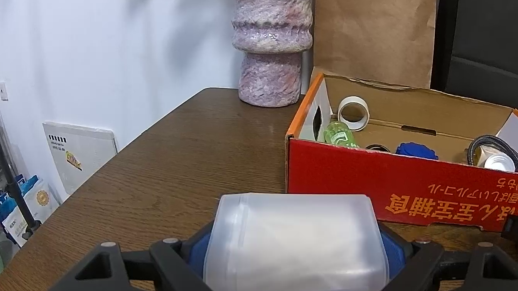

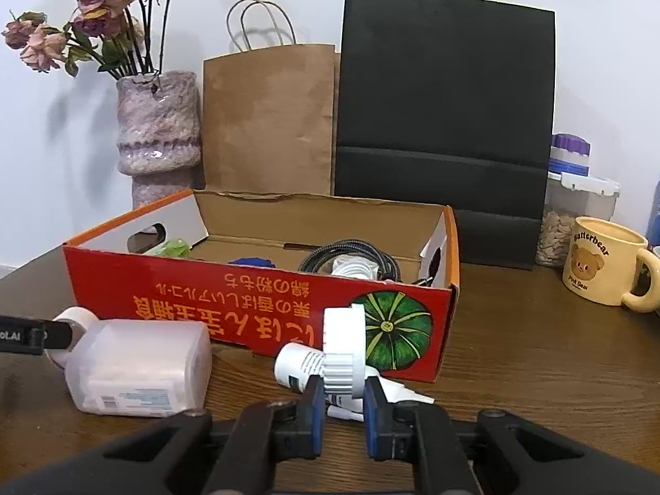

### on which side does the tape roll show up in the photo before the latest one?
Right

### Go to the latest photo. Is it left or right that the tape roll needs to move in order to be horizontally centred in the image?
Right

